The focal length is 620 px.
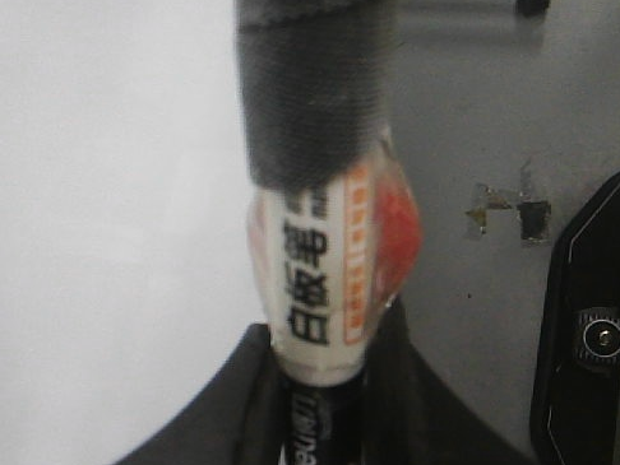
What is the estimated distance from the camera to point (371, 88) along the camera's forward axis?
0.285ft

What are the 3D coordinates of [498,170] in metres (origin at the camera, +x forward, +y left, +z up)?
(1.078, -0.327, 0.109)

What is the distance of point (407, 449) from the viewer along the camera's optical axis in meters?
0.081

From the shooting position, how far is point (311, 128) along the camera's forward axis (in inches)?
3.44

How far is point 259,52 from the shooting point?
0.086 meters

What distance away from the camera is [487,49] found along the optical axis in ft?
3.704

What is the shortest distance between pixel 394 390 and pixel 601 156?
3.493 ft

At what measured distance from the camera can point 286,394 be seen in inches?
4.30

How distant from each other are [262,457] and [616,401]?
0.844 m

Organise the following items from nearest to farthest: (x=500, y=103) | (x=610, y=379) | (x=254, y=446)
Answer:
(x=254, y=446) < (x=610, y=379) < (x=500, y=103)

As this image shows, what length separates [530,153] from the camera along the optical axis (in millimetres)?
1069

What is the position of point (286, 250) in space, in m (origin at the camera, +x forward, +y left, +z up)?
(0.096, 0.004, -0.003)

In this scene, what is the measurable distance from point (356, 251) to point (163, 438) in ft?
0.124

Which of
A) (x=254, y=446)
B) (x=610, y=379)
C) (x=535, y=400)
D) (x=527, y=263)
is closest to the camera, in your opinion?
(x=254, y=446)

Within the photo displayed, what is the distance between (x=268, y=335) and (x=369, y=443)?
26 mm

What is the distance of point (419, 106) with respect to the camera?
1142mm

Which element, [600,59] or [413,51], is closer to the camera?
[600,59]

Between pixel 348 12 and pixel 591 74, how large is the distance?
3.687 feet

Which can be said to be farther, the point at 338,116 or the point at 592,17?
the point at 592,17

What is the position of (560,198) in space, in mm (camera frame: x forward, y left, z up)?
(1039, -420, 58)

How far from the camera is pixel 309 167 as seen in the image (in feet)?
0.294
